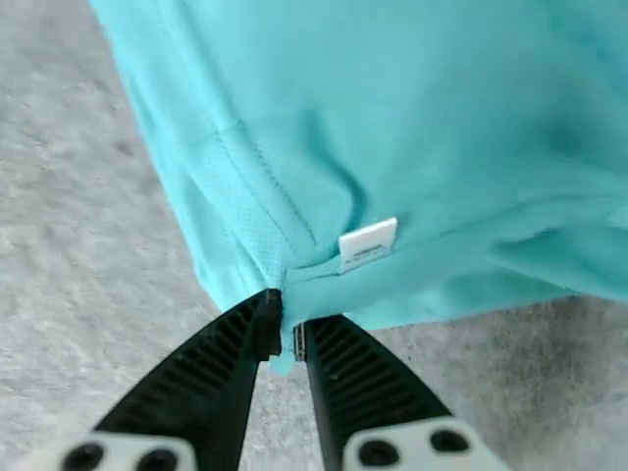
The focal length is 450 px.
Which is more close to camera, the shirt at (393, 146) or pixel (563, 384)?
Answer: The shirt at (393, 146).
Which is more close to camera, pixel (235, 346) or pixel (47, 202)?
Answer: Pixel (235, 346).
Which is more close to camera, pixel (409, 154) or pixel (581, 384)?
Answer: Pixel (409, 154).
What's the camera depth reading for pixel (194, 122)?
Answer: ~12.7 cm.
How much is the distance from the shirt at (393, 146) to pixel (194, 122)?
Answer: ~5.8 cm.
